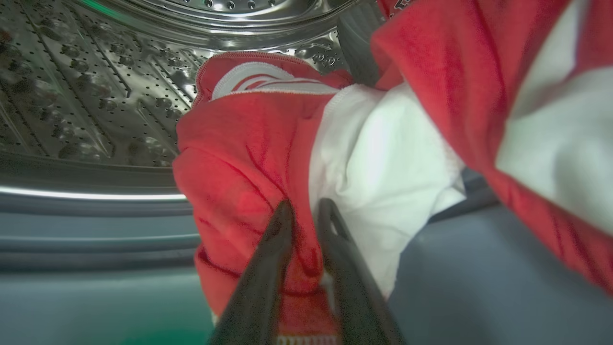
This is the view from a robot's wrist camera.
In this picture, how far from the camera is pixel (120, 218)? 11.8 cm
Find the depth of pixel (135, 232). 11.7 cm
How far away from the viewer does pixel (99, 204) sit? 11.7 cm
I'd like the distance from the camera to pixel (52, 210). 10.5 cm
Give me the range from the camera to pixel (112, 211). 11.8 cm
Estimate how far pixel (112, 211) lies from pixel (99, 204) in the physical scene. 0.7 cm
